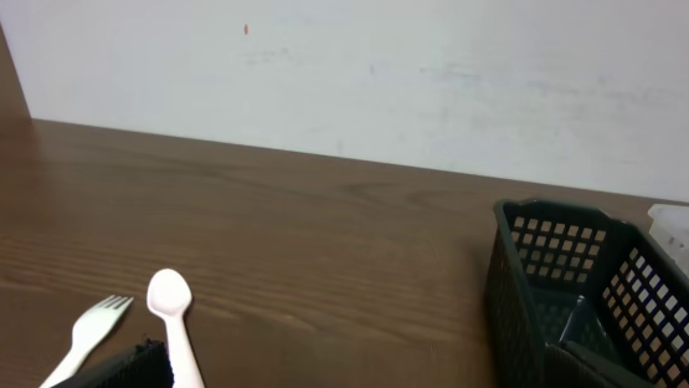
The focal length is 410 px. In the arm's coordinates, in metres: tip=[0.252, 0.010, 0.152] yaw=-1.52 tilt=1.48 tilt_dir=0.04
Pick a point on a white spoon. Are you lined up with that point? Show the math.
White spoon: pixel (169, 297)
Where the gripper would land if lowered vertically: below the picture
Offset right in the picture ≈ -0.130 m
Offset up in the picture ≈ 0.181 m
Picture right, in the arm's axes = (cos(yaw), sin(yaw)) = (cos(-1.52), sin(-1.52)) = (0.051, -0.999)
Picture up, in the arm's axes = (-sin(yaw), cos(yaw)) = (0.999, 0.051)
Move = offset right × picture right + offset up × picture up = -0.130 × (0.051, -0.999) + 0.181 × (0.999, 0.051) = (0.174, 0.139) m
Goal = tip + move = (0.252, 0.010) + (0.174, 0.139) = (0.426, 0.149) m
Distance to move = √(0.174² + 0.139²) = 0.223 m
Lined up (within 0.02 m)? 0.223 ≥ 0.02, so no
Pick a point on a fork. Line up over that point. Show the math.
Fork: pixel (94, 323)
Where the gripper would land if lowered vertically: below the picture
Offset right in the picture ≈ -0.173 m
Offset up in the picture ≈ 0.149 m
Picture right, in the arm's axes = (cos(yaw), sin(yaw)) = (cos(-1.52), sin(-1.52)) = (0.051, -0.999)
Picture up, in the arm's axes = (-sin(yaw), cos(yaw)) = (0.999, 0.051)
Move = offset right × picture right + offset up × picture up = -0.173 × (0.051, -0.999) + 0.149 × (0.999, 0.051) = (0.140, 0.180) m
Goal = tip + move = (0.252, 0.010) + (0.140, 0.180) = (0.392, 0.190) m
Distance to move = √(0.140² + 0.180²) = 0.228 m
Lined up before moving (within 0.02 m)? 0.228 ≥ 0.02, so no
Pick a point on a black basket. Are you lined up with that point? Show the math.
Black basket: pixel (586, 287)
Where the gripper would land if lowered vertically: below the picture
Offset right in the picture ≈ 0.241 m
Offset up in the picture ≈ 0.228 m
Picture right, in the arm's axes = (cos(yaw), sin(yaw)) = (cos(-1.52), sin(-1.52)) = (0.051, -0.999)
Picture up, in the arm's axes = (-sin(yaw), cos(yaw)) = (0.999, 0.051)
Move = offset right × picture right + offset up × picture up = 0.241 × (0.051, -0.999) + 0.228 × (0.999, 0.051) = (0.240, -0.229) m
Goal = tip + move = (0.252, 0.010) + (0.240, -0.229) = (0.492, -0.219) m
Distance to move = √(0.240² + (-0.229)²) = 0.332 m
Lined up (within 0.02 m)? 0.332 ≥ 0.02, so no
